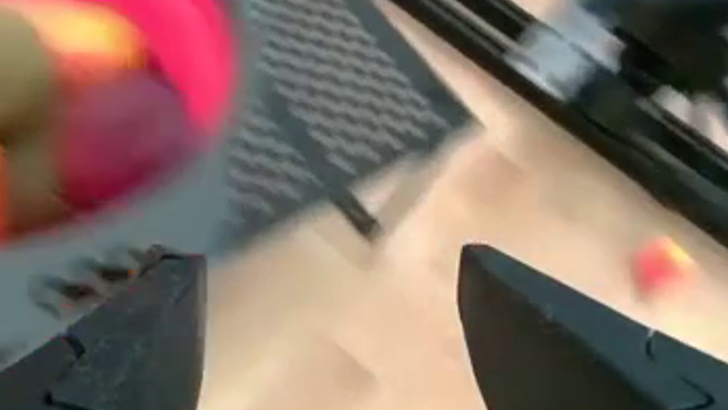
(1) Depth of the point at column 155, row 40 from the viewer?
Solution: About 27.5 cm
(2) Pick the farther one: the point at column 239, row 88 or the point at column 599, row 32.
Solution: The point at column 599, row 32
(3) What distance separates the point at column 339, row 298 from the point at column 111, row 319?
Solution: About 37.5 cm
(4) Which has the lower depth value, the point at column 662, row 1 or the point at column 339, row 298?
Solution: The point at column 662, row 1
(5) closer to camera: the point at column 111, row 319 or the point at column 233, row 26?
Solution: The point at column 111, row 319
